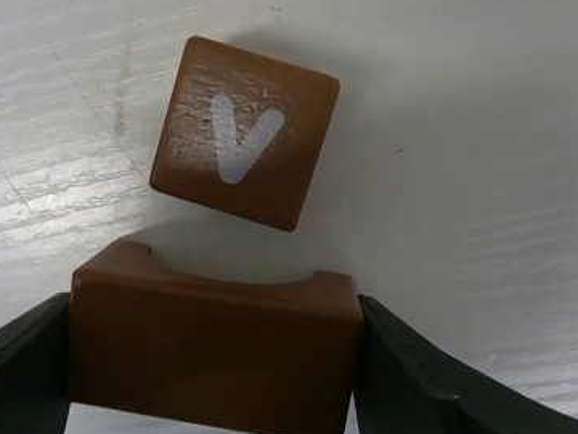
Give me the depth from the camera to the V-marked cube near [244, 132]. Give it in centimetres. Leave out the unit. 11.8
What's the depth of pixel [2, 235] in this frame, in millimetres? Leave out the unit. 152
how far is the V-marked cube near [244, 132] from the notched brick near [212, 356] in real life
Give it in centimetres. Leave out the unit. 4.5
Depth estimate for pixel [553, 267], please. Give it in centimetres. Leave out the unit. 15.1
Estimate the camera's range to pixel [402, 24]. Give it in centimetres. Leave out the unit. 14.2
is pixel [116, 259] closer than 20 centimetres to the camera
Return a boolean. true
